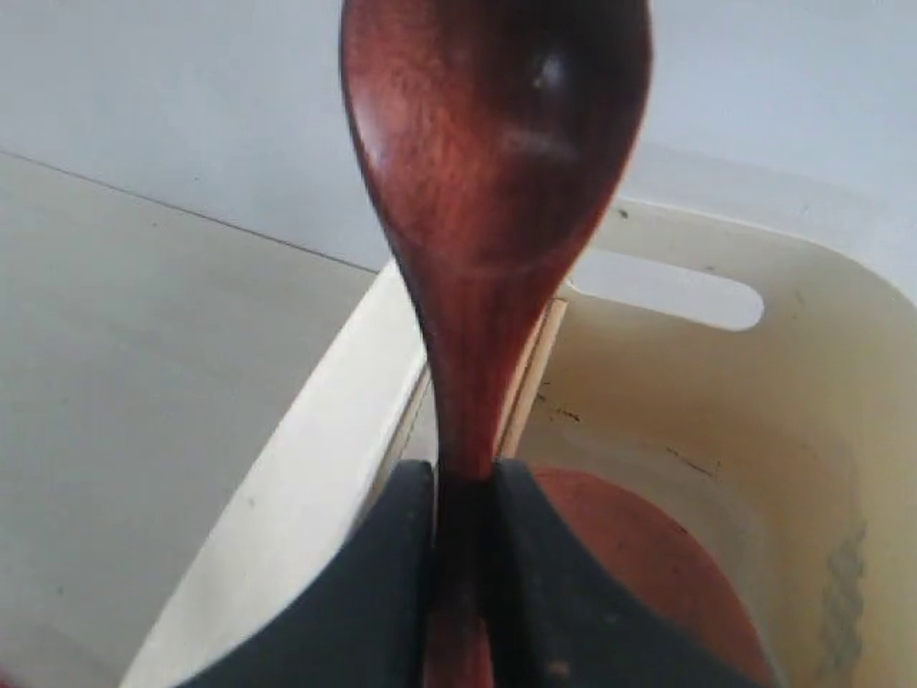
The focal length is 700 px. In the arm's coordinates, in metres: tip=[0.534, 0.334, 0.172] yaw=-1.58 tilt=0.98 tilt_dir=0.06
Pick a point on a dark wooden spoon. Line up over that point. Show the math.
Dark wooden spoon: at (489, 214)
Going straight down, the gripper lands at: (464, 513)
Gap right in the picture ≈ 0.007 m
Gap up in the picture ≈ 0.023 m
Picture right, in the arm's axes = (cos(yaw), sin(yaw)) = (cos(-1.58), sin(-1.58)) = (-0.009, -1.000)
Picture up, in the arm's axes = (-sin(yaw), cos(yaw)) = (1.000, -0.009)
Move = gap right × picture right + gap up × picture up = 0.007 × (-0.009, -1.000) + 0.023 × (1.000, -0.009) = (0.023, -0.007) m
Goal = tip + move = (0.534, 0.334) + (0.023, -0.007) = (0.557, 0.327) m
Length of the move = √(0.023² + (-0.007)²) = 0.024 m
Lined up before the move (within 0.02 m)? 0.024 ≥ 0.02, so no
